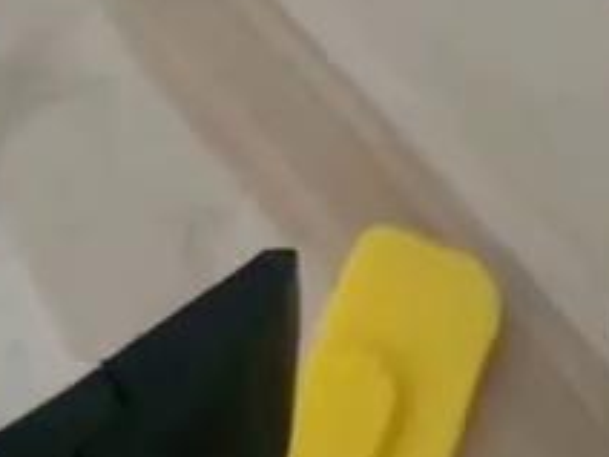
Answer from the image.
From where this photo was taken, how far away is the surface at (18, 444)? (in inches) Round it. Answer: 3
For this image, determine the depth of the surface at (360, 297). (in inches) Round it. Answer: 8
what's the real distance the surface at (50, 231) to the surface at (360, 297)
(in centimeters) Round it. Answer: 7
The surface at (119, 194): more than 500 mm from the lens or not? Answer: no
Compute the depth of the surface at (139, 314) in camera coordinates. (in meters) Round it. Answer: 0.21
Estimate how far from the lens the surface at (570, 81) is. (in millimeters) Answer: 224
